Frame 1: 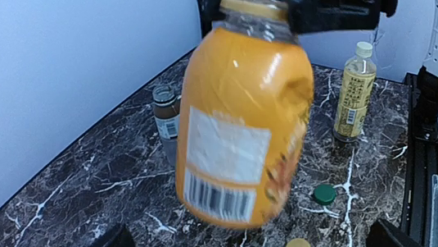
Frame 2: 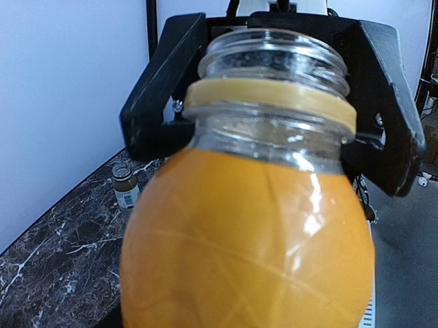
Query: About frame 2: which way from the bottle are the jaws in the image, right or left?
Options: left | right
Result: right
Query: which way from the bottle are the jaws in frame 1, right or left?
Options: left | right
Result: left
